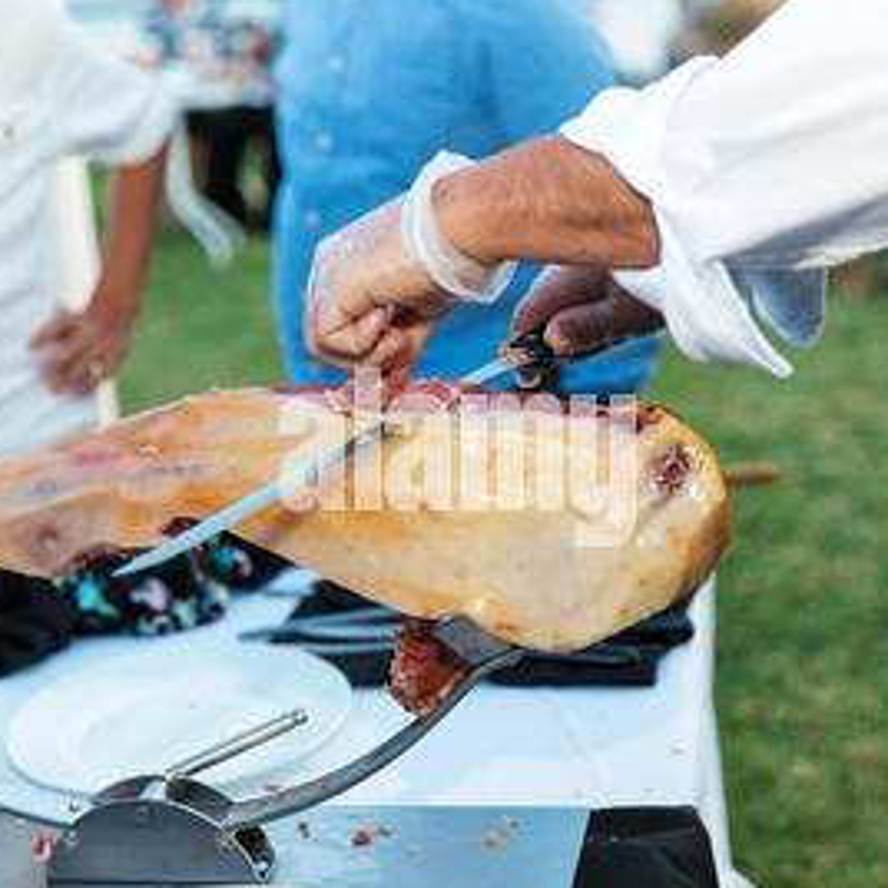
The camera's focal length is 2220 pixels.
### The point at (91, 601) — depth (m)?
1.685 m

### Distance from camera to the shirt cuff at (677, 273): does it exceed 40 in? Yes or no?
Yes

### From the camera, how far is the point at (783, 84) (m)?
1.180 m

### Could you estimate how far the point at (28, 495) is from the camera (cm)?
133.8 cm

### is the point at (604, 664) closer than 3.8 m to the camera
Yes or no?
Yes

